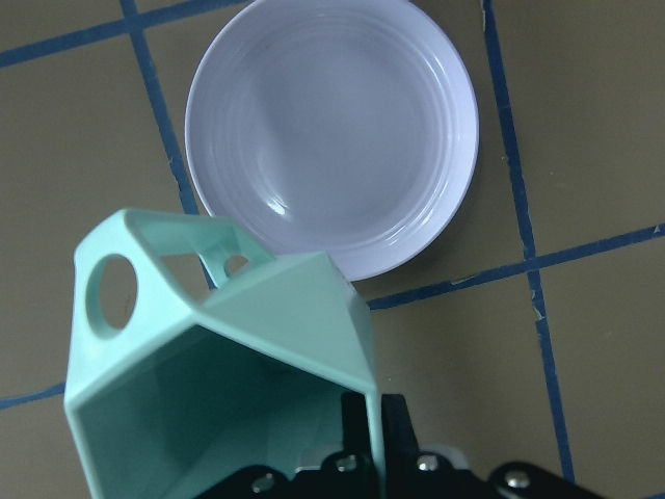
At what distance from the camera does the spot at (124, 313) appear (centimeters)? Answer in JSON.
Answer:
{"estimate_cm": 37}
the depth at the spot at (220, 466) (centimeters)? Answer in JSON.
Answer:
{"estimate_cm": 17}
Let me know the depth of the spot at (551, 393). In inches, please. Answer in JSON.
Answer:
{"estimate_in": 16}
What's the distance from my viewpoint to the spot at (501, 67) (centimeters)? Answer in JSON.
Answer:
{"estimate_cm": 35}
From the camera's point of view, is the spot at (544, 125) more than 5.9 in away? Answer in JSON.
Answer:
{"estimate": true}
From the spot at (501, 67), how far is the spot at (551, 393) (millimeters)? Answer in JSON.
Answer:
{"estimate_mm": 264}
